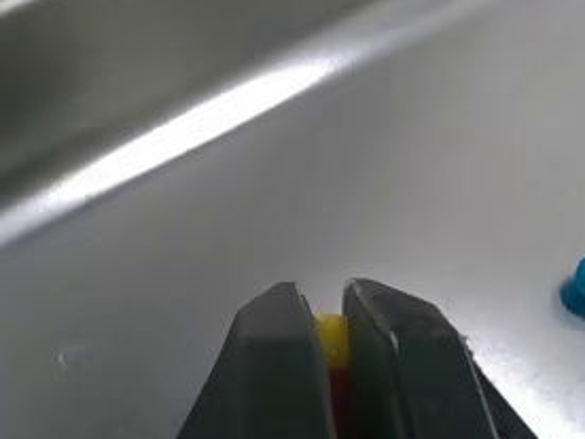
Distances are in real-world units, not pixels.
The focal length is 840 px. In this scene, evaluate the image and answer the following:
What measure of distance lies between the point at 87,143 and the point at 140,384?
1.50 inches

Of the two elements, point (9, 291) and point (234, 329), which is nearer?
point (234, 329)

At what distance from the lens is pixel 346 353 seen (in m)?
0.10

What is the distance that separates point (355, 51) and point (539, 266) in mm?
46

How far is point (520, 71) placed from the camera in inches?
5.53

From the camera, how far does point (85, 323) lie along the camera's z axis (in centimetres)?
11.2

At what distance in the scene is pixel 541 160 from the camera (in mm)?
131

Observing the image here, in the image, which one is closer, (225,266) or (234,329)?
(234,329)

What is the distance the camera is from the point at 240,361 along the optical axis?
0.08 metres

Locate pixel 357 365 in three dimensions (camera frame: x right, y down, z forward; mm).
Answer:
(7, 16, 90)

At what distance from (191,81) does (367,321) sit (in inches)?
2.34

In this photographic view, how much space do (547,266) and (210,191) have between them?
50 mm

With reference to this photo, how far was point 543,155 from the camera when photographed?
132mm

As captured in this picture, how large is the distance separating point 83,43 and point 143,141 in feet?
0.06

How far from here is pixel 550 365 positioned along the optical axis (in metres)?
0.11

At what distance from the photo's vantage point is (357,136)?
0.13 metres

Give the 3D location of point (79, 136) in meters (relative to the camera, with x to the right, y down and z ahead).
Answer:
(-0.031, -0.012, 0.123)

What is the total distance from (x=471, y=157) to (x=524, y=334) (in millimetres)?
29

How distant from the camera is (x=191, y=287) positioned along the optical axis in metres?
0.12

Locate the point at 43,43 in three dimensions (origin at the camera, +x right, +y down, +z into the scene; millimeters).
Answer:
(-35, -25, 117)
